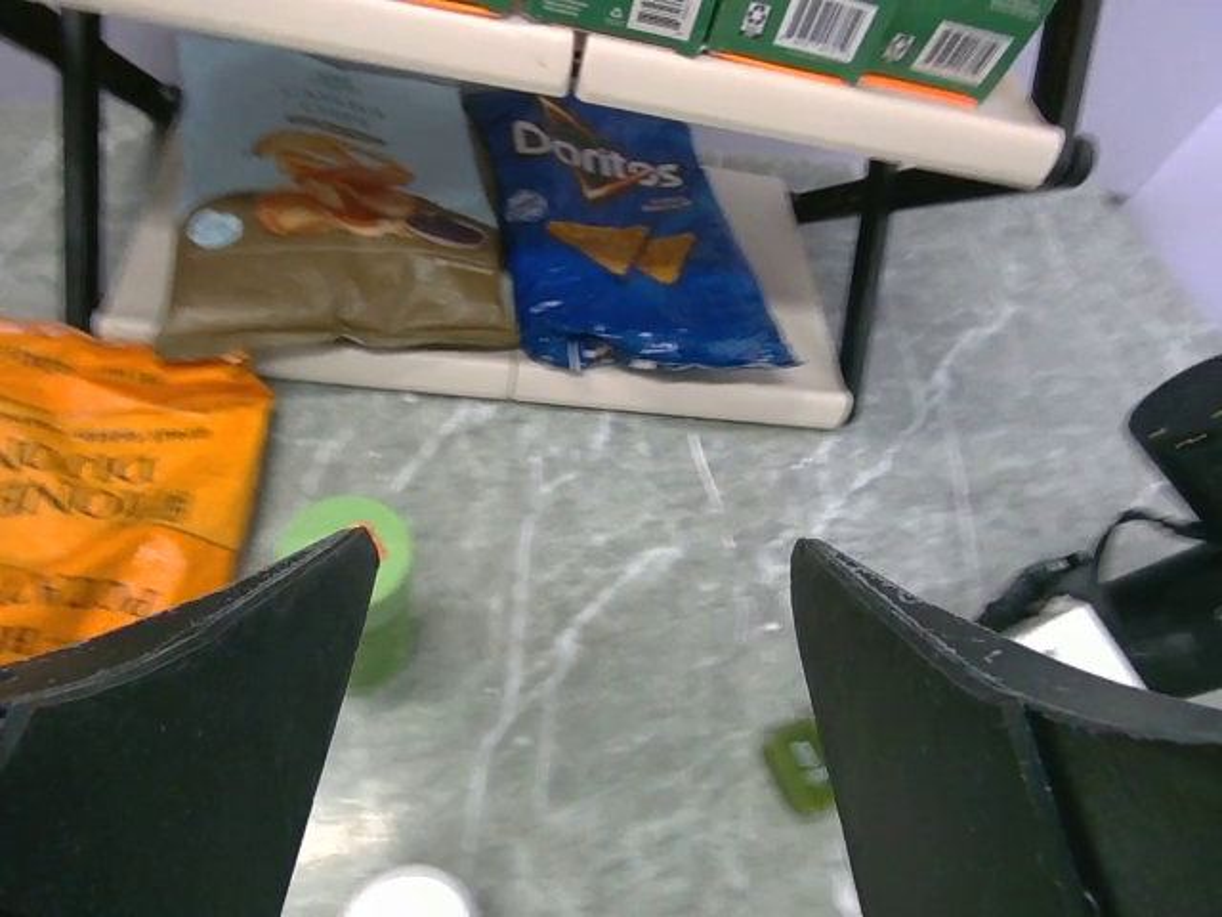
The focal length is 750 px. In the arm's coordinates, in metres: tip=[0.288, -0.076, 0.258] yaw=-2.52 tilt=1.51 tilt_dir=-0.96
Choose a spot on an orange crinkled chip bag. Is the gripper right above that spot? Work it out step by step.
Orange crinkled chip bag: pixel (128, 447)
Where the gripper would land: (458, 805)
Offset right in the image ≈ -0.192 m
Offset up in the image ≈ 0.155 m
Image right, in the arm's axes = (cos(yaw), sin(yaw)) = (cos(-2.52), sin(-2.52)) = (-0.813, -0.582)
Image up, in the arm's axes = (-sin(yaw), cos(yaw)) = (0.582, -0.813)
Move = offset right × image right + offset up × image up = -0.192 × (-0.813, -0.582) + 0.155 × (0.582, -0.813) = (0.246, -0.014) m
Target = tip + move = (0.288, -0.076) + (0.246, -0.014) = (0.534, -0.090) m
Length of the move = √(0.246² + (-0.014)²) = 0.246 m
Lined up (within 0.02 m)? 0.246 ≥ 0.02, so no
